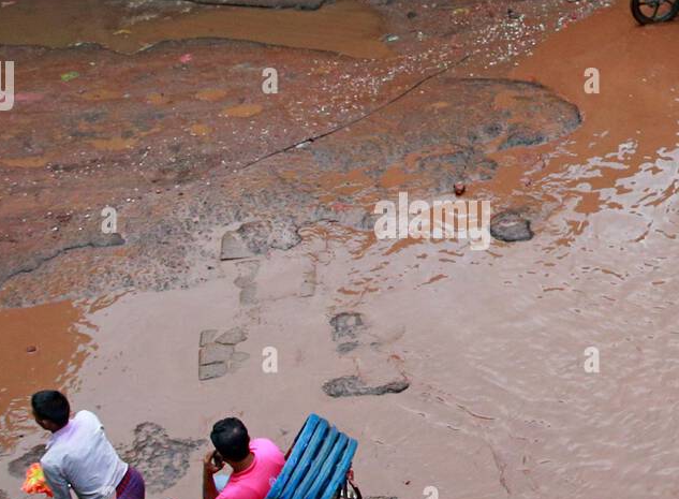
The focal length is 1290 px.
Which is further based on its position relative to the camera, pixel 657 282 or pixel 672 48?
pixel 672 48

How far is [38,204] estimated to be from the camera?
10.5m

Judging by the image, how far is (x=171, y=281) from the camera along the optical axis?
9.67 meters

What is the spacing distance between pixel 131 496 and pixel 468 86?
554 cm

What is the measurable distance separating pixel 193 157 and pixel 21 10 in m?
3.58

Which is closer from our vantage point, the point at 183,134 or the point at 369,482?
the point at 369,482

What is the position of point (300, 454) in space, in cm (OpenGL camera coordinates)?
(-19, -101, -639)

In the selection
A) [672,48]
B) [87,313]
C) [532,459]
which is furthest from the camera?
[672,48]

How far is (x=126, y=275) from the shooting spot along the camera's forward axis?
32.1 feet

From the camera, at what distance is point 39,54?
41.0 feet

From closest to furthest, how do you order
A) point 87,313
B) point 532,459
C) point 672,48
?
point 532,459 < point 87,313 < point 672,48

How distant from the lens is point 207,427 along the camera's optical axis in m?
8.51

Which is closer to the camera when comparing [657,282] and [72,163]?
[657,282]

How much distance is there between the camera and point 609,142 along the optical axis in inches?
409

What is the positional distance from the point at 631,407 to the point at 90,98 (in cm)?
588

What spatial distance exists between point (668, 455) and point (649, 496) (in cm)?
34

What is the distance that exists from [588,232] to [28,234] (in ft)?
14.1

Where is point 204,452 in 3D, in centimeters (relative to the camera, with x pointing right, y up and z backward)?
(-86, -129, -831)

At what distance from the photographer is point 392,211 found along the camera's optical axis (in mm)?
10019

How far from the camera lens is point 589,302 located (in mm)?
8940

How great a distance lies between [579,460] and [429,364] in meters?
1.29

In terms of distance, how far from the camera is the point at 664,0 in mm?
11593

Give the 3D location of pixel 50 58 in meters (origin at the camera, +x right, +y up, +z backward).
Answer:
(-2.69, 1.79, -12.40)
